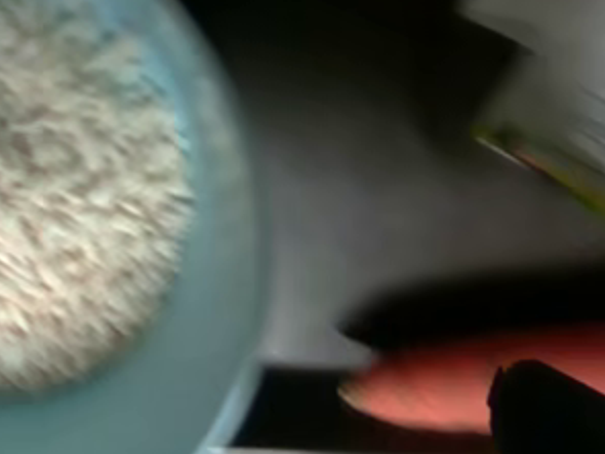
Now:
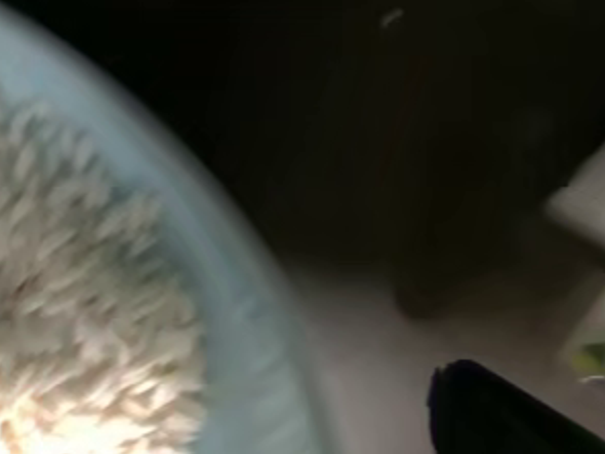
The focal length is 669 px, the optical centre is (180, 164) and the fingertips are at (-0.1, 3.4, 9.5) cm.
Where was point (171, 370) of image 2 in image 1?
[161, 178]
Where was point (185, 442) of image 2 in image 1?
[177, 239]
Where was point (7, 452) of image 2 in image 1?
[28, 245]
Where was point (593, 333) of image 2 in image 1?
[496, 124]
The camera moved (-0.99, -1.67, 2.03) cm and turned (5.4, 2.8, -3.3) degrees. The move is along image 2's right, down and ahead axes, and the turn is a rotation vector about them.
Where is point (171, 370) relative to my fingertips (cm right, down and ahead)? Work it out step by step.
Match in image 1: (161, 178)
Lens distortion: small
Without the rotation = (161, 178) rotated by (-5.4, -2.8, 3.3) degrees = (125, 239)
Parallax in y = 239 - 370 = -131 px
Pixels from centre = 239 - 164 = 75 px
Depth = (focal length * move down - pixels from centre * move ahead) / parallax = (669 * (-1.67) - 75 * 2.03) / (-131) = (-1117.23 - 152.25) / (-131) = -1269.48 / (-131) = 9.7 cm
Right of the camera = (x - centre x) * depth / focal length = (171 - 180) * 9.7 / 669 = -0.1 cm
Down from the camera = (y - centre y) * depth / focal length = (370 - 164) * 9.7 / 669 = 3.0 cm
From the fingertips = (right, down, depth) - fingertips = (-0.1, 3.0, 9.7) - (-0.1, 3.4, 9.5) = (0.0, -0.4, 0.2) cm
Would closing now pinch that exact spot? yes
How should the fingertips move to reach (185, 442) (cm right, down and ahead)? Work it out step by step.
Match in image 1: (177, 239)
Lens distortion: small
Without the rotation = (177, 239) rotated by (-5.4, -2.8, 3.3) degrees = (138, 303)
Parallax in y = 303 - 442 = -139 px
Pixels from centre = 303 - 164 = 139 px
Depth = (focal length * move down - pixels from centre * move ahead) / parallax = (669 * (-1.67) - 139 * 2.03) / (-139) = (-1117.23 - 282.17) / (-139) = -1399.4 / (-139) = 10.1 cm
Right of the camera = (x - centre x) * depth / focal length = (185 - 180) * 10.1 / 669 = 0.1 cm
Down from the camera = (y - centre y) * depth / focal length = (442 - 164) * 10.1 / 669 = 4.2 cm
From the fingertips = (right, down, depth) - fingertips = (0.1, 4.2, 10.1) - (-0.1, 3.4, 9.5) = (0.2, 0.8, 0.6) cm
Would closing now pinch that exact spot? maybe
